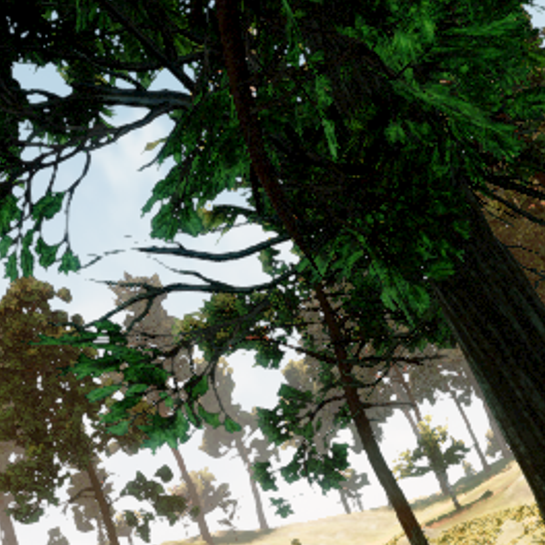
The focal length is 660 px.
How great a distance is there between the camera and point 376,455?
732 inches

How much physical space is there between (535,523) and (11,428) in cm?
2674

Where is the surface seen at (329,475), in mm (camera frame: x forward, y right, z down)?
(19698, 1796, 6293)

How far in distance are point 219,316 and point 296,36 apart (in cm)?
1897

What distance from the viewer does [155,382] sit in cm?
452

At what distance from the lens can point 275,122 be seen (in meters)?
4.00

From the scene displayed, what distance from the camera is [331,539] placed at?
62631mm

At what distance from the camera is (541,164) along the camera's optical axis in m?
23.1

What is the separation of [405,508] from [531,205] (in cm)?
3010

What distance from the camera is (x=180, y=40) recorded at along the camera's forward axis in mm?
14212

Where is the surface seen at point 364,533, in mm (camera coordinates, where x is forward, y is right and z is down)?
(63056, 9268, 26344)

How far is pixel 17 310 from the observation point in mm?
39859

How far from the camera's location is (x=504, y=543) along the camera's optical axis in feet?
84.1

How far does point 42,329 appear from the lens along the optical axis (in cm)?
3799

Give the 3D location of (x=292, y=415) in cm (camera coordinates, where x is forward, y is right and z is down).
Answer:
(2066, 72, 459)

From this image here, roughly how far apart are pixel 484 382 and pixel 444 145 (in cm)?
559
